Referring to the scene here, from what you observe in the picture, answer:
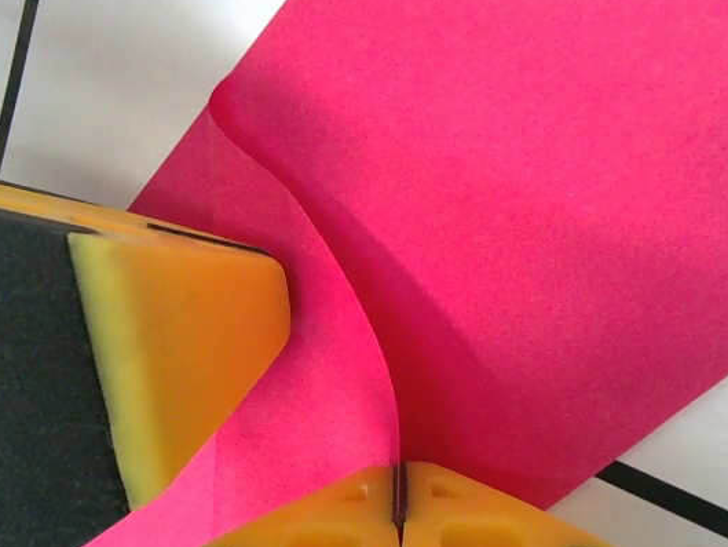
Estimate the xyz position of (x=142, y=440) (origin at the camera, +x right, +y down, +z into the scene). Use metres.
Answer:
(-0.027, 0.020, 0.067)

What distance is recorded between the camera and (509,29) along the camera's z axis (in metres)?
0.087

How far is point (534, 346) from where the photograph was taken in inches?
3.37

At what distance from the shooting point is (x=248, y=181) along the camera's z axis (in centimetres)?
10.3

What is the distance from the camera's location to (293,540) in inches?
2.70

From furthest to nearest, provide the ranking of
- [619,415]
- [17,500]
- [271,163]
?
[271,163]
[619,415]
[17,500]

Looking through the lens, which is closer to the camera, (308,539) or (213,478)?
(308,539)

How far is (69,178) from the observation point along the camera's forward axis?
121 millimetres

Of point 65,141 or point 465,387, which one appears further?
point 65,141

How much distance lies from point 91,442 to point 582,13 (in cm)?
9.1

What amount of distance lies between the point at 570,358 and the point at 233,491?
0.070 m

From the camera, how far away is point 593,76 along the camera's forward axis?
82mm

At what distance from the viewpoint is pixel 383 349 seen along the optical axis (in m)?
0.095

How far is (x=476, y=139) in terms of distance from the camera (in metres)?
0.089

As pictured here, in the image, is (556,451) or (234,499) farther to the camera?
(234,499)

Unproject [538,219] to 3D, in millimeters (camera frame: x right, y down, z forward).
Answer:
(28, -8, 85)

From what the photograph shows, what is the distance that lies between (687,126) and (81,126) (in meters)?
0.116

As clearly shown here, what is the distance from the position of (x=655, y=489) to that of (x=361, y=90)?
0.265ft

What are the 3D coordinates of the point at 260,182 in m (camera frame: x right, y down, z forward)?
(-0.019, -0.017, 0.102)

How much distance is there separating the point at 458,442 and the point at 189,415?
1.74 inches

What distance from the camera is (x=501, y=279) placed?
0.087 metres

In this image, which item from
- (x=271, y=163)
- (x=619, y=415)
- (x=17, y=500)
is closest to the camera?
(x=17, y=500)

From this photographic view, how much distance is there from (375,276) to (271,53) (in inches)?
1.80
